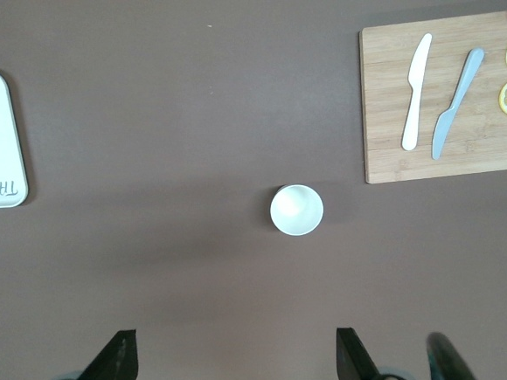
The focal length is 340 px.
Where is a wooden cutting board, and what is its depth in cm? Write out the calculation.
Location: (475, 148)
Endpoints: (443, 18), (459, 173)
Size in pixels = sqrt((459 - 443)^2 + (173 - 18)^2) = 156 px
Real size: about 24.0 cm
Distance = focal length * real size / size in pixels = 340 * 24.0 / 156 = 52.3 cm
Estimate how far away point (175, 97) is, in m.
0.54
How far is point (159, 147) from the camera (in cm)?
55.3
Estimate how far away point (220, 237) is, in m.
0.58
